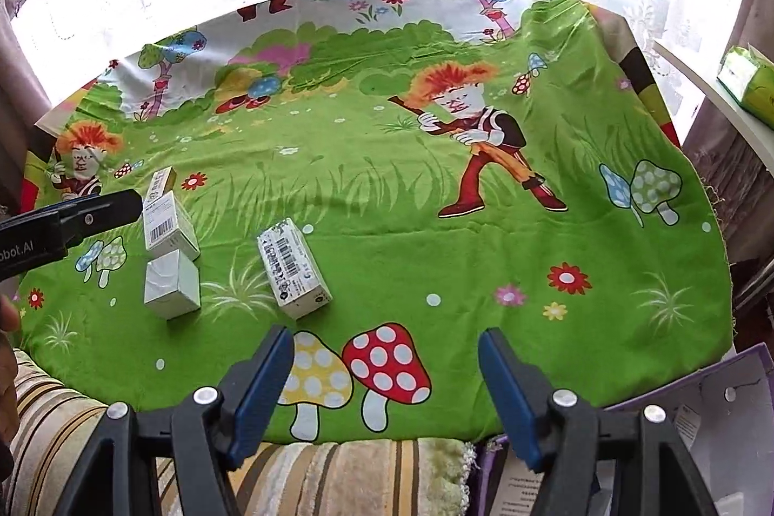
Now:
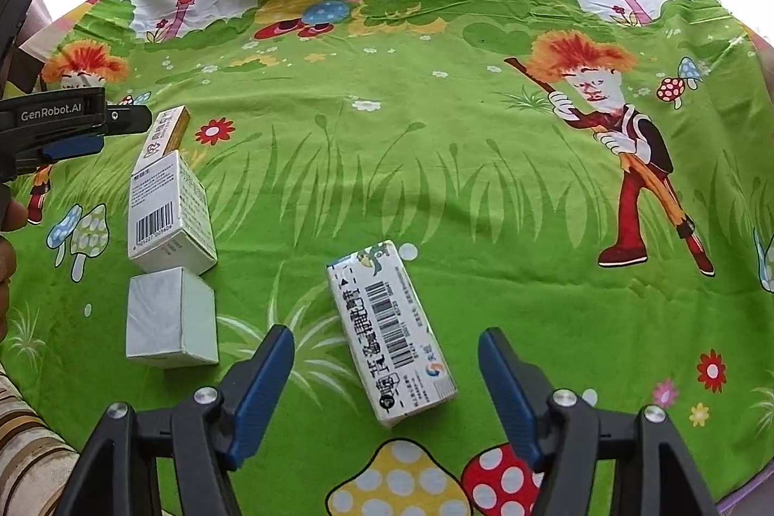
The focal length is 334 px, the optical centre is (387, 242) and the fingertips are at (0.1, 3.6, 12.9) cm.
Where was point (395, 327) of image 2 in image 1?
[289, 257]
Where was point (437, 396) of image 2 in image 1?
[309, 287]
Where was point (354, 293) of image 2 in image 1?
[269, 246]
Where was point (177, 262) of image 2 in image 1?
[175, 248]
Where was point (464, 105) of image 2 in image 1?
[352, 138]
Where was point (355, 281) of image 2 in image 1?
[270, 240]
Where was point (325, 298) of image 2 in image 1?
[261, 261]
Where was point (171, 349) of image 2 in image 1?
[172, 290]
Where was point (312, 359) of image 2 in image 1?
[253, 294]
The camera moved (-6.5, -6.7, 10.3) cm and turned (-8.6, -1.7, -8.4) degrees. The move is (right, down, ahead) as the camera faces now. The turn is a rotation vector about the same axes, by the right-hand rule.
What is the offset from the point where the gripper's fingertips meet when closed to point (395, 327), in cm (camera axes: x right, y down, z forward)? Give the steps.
Same point in image 1: (289, 257)
Lens distortion: small
With the camera's turn undone = (289, 257) rotated by (8.6, 1.7, 8.4) degrees = (301, 193)
Disparity in y = 193 − 327 = -134 px
Pixels from centre = 193 − 242 = -49 px
Depth = (focal length × move down − pixels from centre × move ahead) ÷ disparity = (334 × (-6.7) − (-49) × 10.3) ÷ (-134) = (-2237.8 − (-504.7)) ÷ (-134) = -1733.1 ÷ (-134) = 12.9 cm
Right of the camera = (x − centre x) × depth ÷ focal length = (395 − 387) × 12.9 ÷ 334 = 0.3 cm
Down from the camera = (y − centre y) × depth ÷ focal length = (327 − 242) × 12.9 ÷ 334 = 3.3 cm
From the fingertips = (right, down, depth) − fingertips = (0.3, 3.3, 12.9) − (0.1, 3.6, 12.9) = (0.2, -0.3, 0.0) cm
Would closing now pinch that exact spot? yes
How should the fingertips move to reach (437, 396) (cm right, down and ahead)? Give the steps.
Same point in image 1: (309, 287)
Lens distortion: too large to triangulate
Depth by eye ≈ 11.4 cm
Right of the camera ≈ 1.9 cm
Down from the camera ≈ 5.8 cm
From the fingertips = (right, down, depth) − fingertips = (1.9, 5.8, 11.4) − (0.1, 3.6, 12.9) = (1.8, 2.2, -1.5) cm
Would closing now pinch that exact spot? maybe
